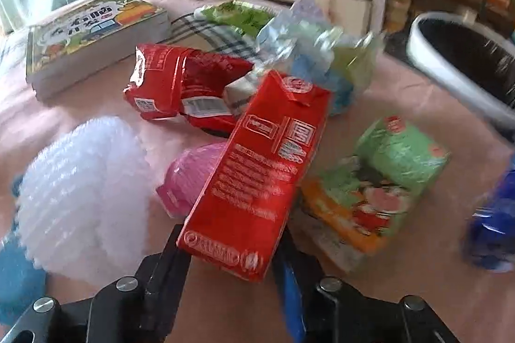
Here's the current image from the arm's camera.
> depth check: moving the green packet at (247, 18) to the red milk carton at (235, 223), does it go closer to the camera or farther from it?
closer
> To place the green packet at the red milk carton at (235, 223), would a person move it down or up in the picture?
down
> For grasp planning: is the width of the red milk carton at (235, 223) less than 10mm? Write 1 for yes and 0 for no.
0
